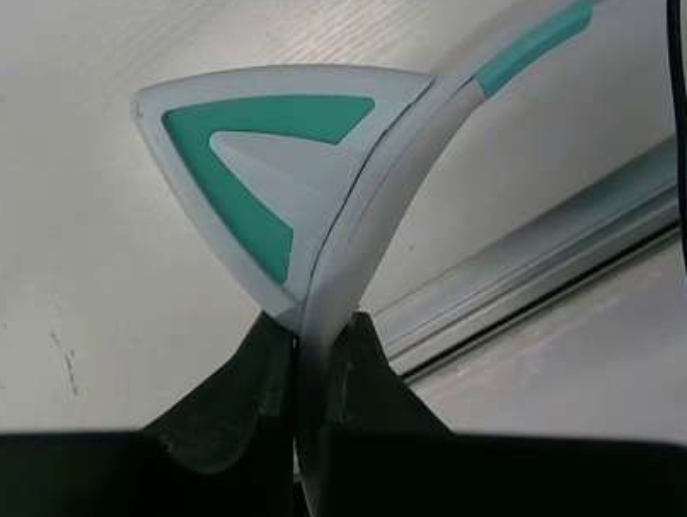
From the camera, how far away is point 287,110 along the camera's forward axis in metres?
0.116

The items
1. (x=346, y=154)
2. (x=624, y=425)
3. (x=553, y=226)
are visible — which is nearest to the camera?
(x=346, y=154)

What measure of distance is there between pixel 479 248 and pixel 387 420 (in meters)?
0.251

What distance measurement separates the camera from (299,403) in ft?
0.372

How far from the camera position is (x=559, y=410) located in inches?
13.46

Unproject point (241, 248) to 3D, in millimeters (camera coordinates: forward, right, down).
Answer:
(122, -19, -2)

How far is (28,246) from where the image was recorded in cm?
36.7

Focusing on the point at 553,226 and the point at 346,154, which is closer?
the point at 346,154

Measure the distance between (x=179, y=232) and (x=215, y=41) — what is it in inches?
3.89

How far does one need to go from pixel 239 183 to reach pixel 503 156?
215mm

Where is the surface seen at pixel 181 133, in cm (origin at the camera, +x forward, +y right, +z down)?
(11.7, -2.8, -2.2)

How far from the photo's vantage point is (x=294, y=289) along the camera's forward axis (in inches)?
4.89

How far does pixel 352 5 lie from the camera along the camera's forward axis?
0.982ft

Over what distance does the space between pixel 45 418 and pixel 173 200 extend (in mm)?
167

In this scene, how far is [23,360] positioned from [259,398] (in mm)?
350

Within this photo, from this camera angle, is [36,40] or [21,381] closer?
[36,40]

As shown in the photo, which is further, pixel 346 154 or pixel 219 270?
pixel 219 270

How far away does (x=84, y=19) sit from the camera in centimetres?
32.1

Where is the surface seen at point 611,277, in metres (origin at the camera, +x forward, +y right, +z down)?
(0.317, 0.127, 0.009)

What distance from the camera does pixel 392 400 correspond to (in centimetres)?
9.3

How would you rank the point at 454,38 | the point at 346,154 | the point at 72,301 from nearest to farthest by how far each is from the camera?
the point at 346,154 → the point at 454,38 → the point at 72,301

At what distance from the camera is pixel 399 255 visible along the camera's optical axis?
335 mm
